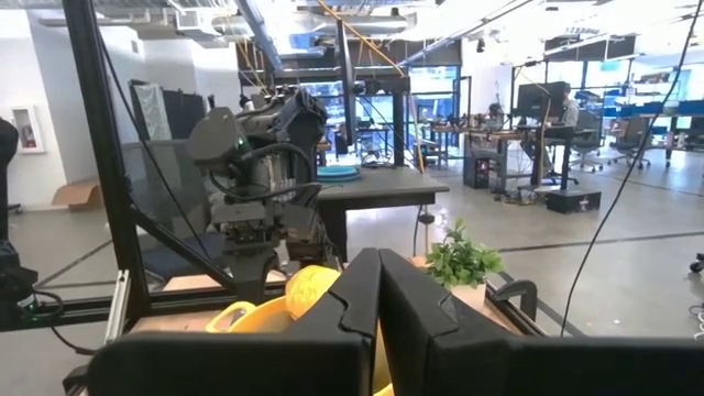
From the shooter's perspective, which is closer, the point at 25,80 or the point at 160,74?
the point at 25,80

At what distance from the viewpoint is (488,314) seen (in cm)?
68.8

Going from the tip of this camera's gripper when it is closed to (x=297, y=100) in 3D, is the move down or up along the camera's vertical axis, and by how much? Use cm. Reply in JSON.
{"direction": "up", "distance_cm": 19.6}

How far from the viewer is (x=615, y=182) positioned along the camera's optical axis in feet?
15.617

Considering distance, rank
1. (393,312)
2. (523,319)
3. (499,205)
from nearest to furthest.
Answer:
(393,312) < (523,319) < (499,205)

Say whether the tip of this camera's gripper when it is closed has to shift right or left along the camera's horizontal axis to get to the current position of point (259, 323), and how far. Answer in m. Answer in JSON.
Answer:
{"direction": "left", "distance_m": 0.090}

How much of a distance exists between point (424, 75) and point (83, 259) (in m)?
4.851

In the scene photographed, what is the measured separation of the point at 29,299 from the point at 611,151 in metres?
6.632

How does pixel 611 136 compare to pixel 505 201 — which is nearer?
pixel 505 201

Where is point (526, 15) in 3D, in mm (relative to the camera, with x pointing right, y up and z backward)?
(2525, 2627, -5040)

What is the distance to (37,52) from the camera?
436.4 centimetres

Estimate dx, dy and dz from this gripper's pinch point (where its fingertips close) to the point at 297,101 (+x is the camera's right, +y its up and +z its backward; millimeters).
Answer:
(-102, 194, -527)

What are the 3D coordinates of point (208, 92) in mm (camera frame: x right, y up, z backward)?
(-2122, 1621, -5366)

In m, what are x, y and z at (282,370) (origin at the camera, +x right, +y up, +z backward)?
(-0.006, -0.016, -0.034)

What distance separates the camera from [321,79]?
5.317 meters

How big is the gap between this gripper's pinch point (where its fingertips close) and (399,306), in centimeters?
3.3

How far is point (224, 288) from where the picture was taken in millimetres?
755

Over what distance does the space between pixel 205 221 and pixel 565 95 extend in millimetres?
3766

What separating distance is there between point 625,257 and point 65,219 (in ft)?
19.822

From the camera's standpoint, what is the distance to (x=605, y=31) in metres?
5.067

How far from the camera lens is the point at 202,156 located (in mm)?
400

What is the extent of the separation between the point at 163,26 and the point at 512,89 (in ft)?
16.432

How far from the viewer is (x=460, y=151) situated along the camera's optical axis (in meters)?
5.713

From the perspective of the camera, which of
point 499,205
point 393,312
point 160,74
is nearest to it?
point 393,312

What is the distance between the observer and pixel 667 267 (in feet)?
8.506

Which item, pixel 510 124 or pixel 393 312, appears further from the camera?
pixel 510 124

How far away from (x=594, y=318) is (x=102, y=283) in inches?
134.87
